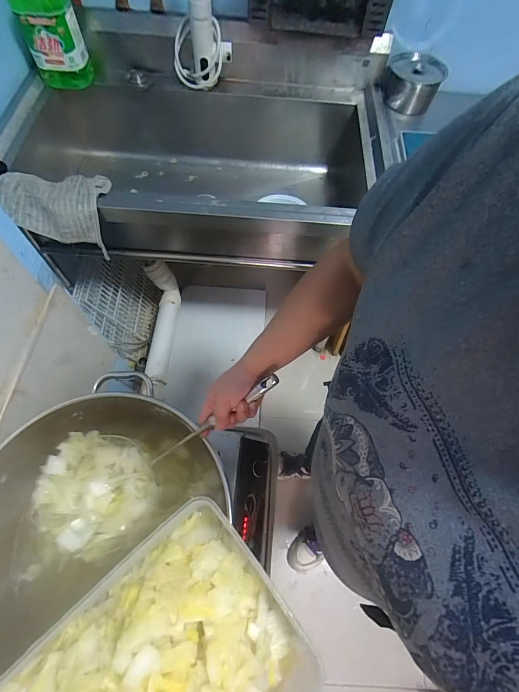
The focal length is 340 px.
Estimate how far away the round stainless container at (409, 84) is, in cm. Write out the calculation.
Opposite edges: (427, 54), (392, 111)
Real size ≈ 18.4 cm
Size in the image = sqrt((427 - 392)^2 + (111 - 54)^2) = 67 px
Distance = focal length * real size / size in the image = 340 * 18.4 / 67 = 93.4 cm
